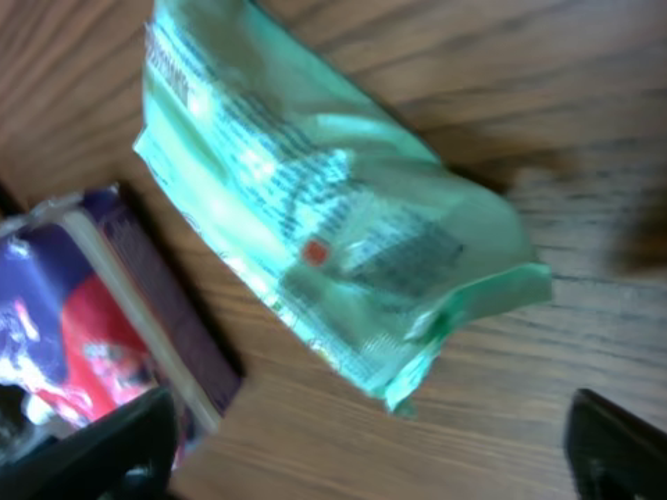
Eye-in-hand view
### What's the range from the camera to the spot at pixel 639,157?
around 8.4cm

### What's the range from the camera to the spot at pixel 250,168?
around 10.6cm

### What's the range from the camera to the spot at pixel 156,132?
around 12.4cm

